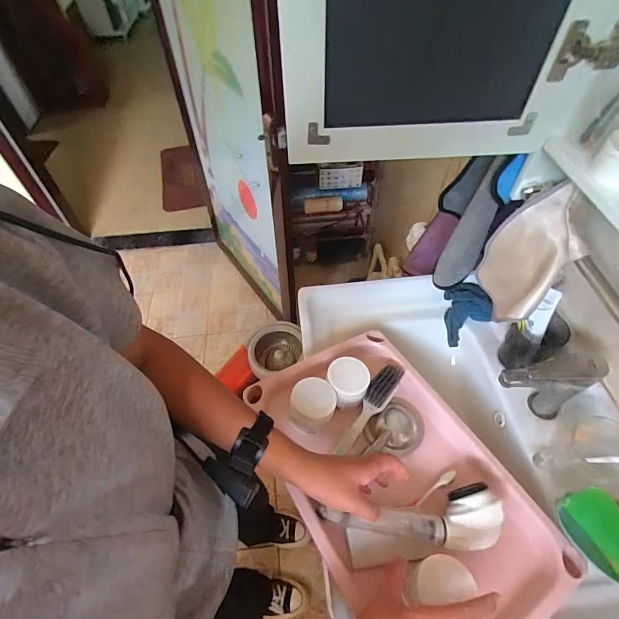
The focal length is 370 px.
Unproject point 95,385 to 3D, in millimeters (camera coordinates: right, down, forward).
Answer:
(-144, 51, 248)

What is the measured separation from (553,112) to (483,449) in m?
0.481

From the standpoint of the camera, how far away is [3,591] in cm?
17.8

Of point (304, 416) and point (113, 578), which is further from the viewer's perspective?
point (304, 416)

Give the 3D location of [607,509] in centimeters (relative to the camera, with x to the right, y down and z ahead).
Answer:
(38.1, 25.6, 47.2)

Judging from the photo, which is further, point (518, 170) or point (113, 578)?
point (518, 170)

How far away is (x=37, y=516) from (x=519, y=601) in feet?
1.786

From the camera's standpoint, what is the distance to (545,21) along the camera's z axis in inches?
15.03

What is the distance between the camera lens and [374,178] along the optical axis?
158.9 cm

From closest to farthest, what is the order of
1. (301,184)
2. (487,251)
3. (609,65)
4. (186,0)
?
(609,65)
(487,251)
(186,0)
(301,184)

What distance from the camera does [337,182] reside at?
59.78 inches

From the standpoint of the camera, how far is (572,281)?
62.2 cm

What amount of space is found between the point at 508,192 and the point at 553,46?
0.227 meters

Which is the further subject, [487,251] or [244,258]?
[244,258]

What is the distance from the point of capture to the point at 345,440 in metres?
0.576

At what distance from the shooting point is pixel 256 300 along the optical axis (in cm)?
184.5

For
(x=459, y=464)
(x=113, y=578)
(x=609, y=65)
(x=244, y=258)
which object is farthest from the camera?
(x=244, y=258)

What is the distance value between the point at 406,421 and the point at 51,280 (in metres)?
0.538

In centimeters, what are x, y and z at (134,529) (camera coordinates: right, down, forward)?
(-12.7, 16.0, 26.8)

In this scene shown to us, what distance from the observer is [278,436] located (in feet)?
1.471

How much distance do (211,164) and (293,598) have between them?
1534 millimetres

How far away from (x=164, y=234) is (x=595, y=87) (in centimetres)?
211.8

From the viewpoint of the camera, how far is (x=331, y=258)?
6.835 ft
